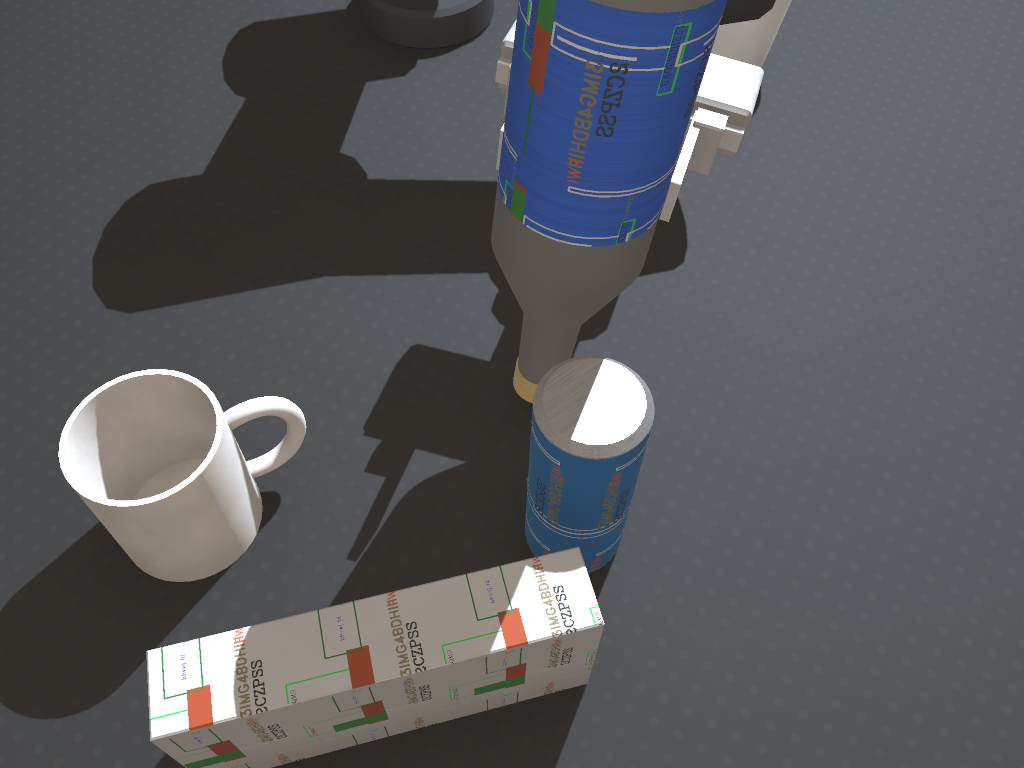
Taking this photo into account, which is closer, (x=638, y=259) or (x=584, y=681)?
(x=638, y=259)

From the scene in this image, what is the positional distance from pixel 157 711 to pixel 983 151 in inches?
26.15

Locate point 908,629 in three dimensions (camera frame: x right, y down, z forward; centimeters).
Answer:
(20.7, 12.8, 47.8)

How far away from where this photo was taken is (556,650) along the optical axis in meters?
0.400

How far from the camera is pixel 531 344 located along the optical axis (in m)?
0.491

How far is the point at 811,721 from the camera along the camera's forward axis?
1.481 feet

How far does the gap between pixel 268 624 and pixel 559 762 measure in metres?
0.159

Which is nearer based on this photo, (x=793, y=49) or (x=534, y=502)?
(x=534, y=502)

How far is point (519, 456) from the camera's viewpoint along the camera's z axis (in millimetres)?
533

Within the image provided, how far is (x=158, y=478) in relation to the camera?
0.516 meters

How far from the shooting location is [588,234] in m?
0.389

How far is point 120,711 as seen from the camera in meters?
0.449

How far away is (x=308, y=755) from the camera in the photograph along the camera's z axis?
0.434 metres

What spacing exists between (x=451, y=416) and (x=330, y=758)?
20.0 cm

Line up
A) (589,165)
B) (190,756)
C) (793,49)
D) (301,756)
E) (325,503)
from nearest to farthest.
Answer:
(589,165), (190,756), (301,756), (325,503), (793,49)

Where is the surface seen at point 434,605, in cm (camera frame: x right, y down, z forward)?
(-3.3, 9.4, 39.0)

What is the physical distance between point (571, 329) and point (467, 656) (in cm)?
17.6
